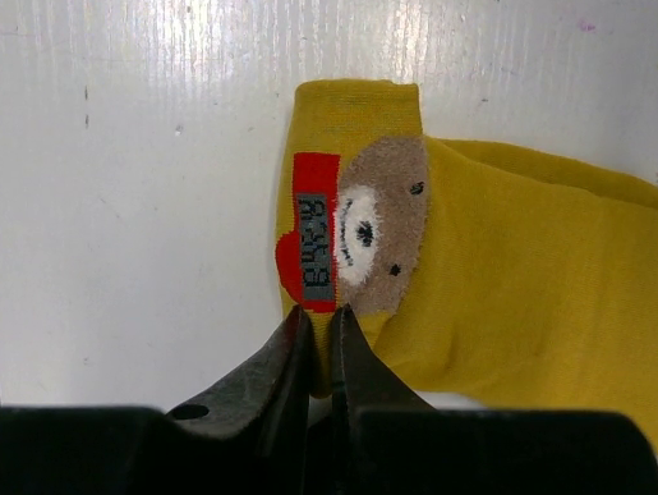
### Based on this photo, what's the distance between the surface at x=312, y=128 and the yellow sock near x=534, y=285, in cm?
Roughly 8.5 centimetres

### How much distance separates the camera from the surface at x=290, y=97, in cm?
Roughly 15.3 centimetres

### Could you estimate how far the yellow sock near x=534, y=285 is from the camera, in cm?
Roughly 15.5 centimetres

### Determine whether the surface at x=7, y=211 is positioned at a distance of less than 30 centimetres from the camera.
Yep

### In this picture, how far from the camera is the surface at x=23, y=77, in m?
Roughly 0.149 metres

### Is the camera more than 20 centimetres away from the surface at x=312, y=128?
Nope

